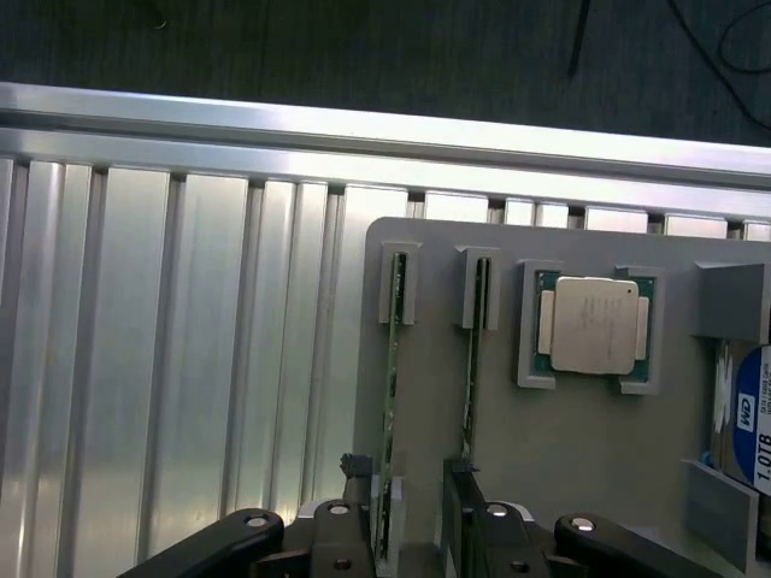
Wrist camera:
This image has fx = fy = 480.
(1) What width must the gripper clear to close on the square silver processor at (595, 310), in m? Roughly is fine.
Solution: 0.04 meters
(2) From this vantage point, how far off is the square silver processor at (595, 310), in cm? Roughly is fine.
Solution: 21 centimeters
